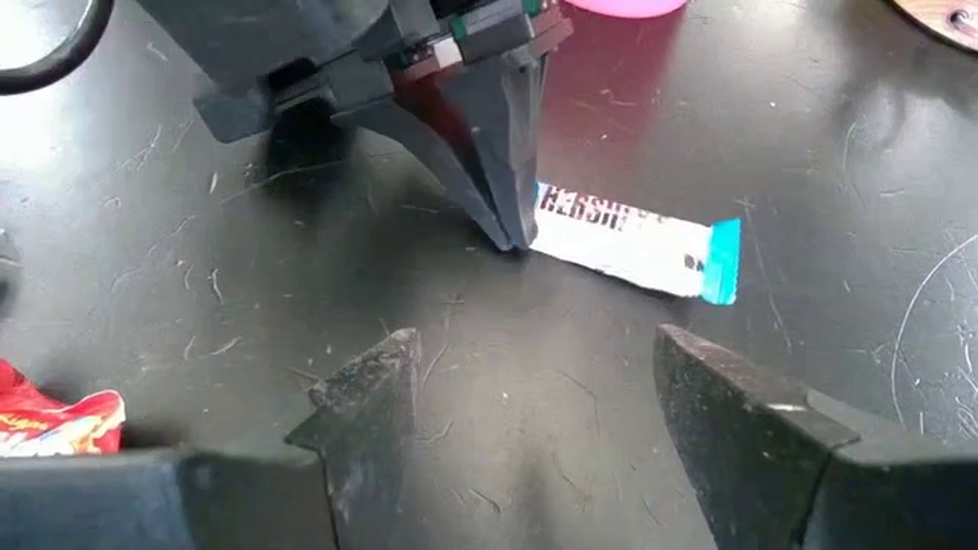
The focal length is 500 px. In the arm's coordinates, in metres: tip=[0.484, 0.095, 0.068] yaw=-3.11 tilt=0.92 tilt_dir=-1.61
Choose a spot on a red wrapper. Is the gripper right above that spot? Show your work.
Red wrapper: at (49, 428)
Spot straight below the gripper: (501, 430)
Gap right in the picture: about -0.125 m
Gap up in the picture: about -0.009 m
Picture right, in the arm's axes = (cos(yaw), sin(yaw)) = (cos(-3.11), sin(-3.11)) = (-1.000, -0.032)
Picture up, in the arm's axes = (-sin(yaw), cos(yaw)) = (0.032, -1.000)
Move = gap right * picture right + gap up * picture up = -0.125 * (-1.000, -0.032) + (-0.009) * (0.032, -1.000) = (0.125, 0.013) m
New position = tip + move = (0.484, 0.095) + (0.125, 0.013) = (0.609, 0.108) m
Length of the move = sqrt(0.125^2 + 0.013^2) = 0.126 m
Lined up (within 0.02 m)? 0.126 >= 0.02, so no
